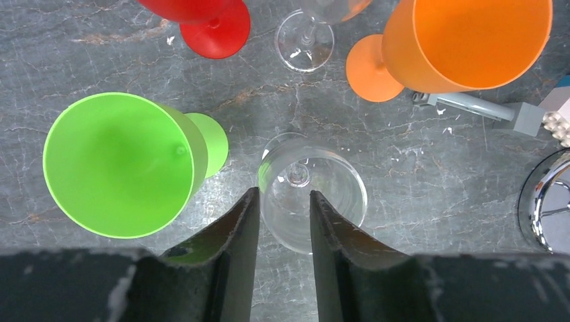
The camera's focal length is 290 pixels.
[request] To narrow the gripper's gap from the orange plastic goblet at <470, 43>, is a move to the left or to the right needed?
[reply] right
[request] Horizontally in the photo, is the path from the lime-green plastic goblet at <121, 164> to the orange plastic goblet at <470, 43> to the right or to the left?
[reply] right
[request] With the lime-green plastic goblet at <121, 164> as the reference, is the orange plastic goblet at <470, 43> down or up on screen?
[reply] up
